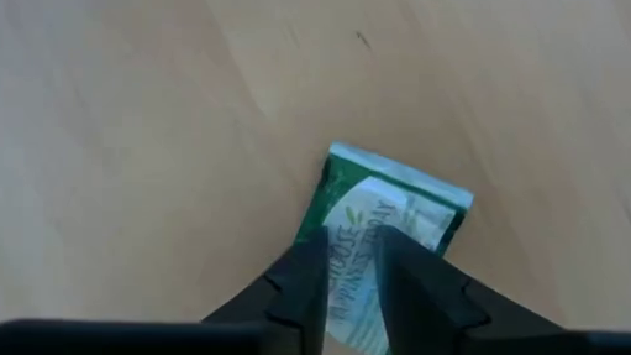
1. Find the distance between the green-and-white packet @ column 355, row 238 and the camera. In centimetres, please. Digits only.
10.7
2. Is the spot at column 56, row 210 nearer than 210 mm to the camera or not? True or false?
True.
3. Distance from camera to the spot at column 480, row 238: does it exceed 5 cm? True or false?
True.
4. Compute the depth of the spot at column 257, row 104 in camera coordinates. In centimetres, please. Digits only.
11.0
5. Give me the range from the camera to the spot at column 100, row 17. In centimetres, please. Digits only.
11.2
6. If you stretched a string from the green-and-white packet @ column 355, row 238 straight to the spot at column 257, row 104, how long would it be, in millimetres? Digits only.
45
